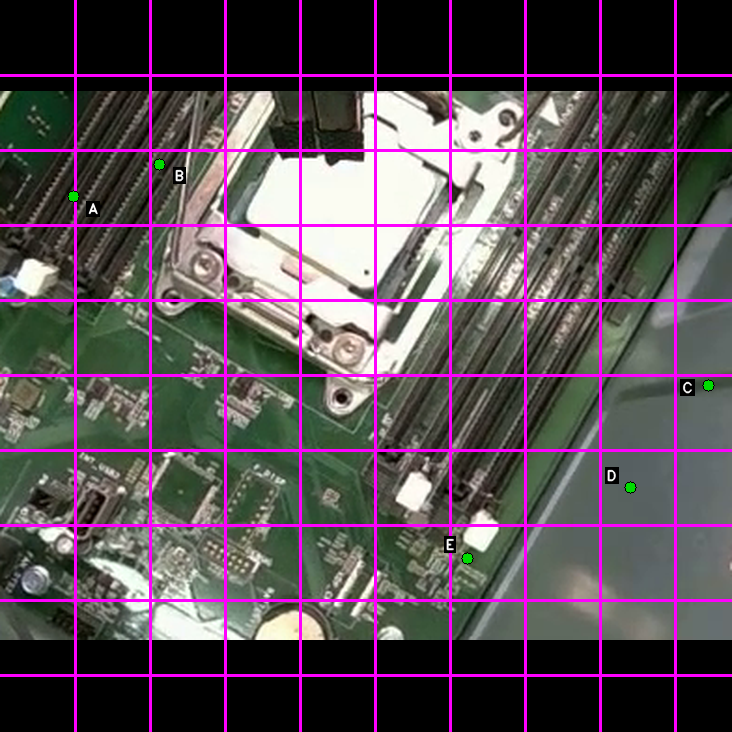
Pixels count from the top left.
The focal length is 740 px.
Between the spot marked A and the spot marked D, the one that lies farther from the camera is the spot marked A.
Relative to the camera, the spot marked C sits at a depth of 15 centimeters.
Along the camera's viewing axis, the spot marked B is 21 centimeters out.
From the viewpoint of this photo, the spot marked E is 21 centimeters away.
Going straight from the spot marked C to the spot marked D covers 3 centimeters.
